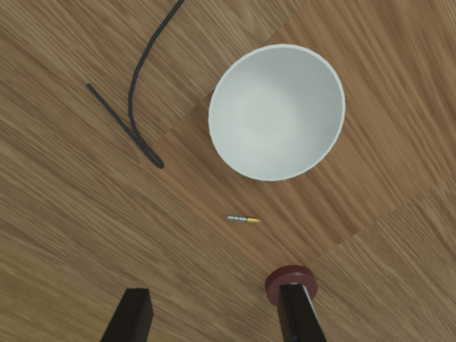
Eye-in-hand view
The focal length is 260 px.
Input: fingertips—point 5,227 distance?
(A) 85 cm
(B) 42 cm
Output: B
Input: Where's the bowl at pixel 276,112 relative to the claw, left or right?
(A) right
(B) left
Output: A
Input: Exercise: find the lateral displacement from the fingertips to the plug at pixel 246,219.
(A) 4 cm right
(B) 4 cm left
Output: A
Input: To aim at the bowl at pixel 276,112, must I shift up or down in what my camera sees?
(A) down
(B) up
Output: B
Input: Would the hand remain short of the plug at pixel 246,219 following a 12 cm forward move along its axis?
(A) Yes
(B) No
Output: A
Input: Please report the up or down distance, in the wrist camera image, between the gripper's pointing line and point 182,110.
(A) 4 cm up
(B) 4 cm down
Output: A
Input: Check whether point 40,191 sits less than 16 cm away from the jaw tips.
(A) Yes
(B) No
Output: B
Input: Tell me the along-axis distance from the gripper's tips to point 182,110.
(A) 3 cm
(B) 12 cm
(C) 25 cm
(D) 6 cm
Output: C
